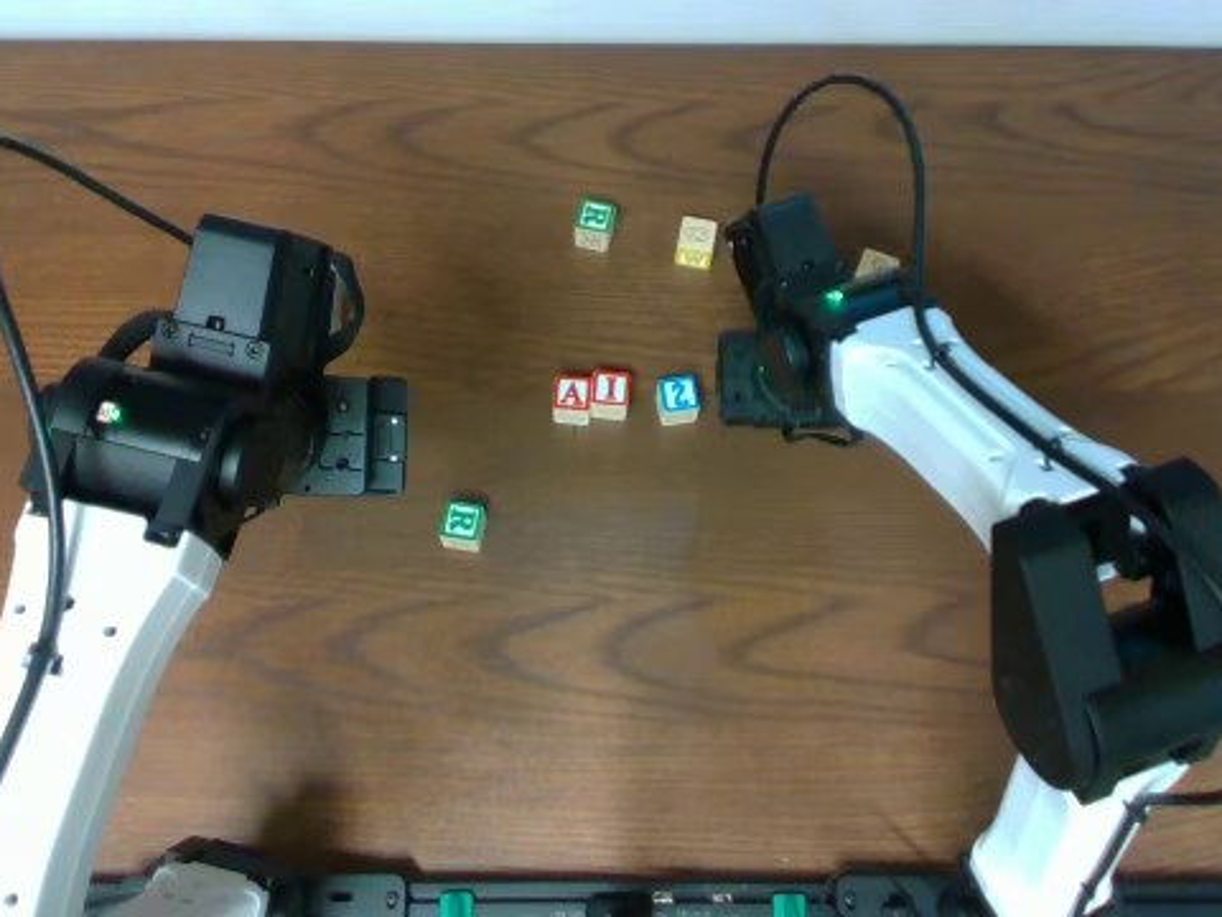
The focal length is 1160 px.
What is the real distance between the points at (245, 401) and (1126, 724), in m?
0.382
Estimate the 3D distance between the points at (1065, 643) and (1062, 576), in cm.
2.8
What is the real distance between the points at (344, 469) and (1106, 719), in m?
0.387
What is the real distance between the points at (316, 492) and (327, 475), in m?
0.011
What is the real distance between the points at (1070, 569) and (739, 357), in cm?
39.0
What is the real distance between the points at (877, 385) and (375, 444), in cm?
27.3
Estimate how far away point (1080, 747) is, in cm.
47.8
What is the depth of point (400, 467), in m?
0.646
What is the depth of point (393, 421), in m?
0.644
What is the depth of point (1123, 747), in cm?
48.3
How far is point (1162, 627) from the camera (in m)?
0.498
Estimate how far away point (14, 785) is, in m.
0.397
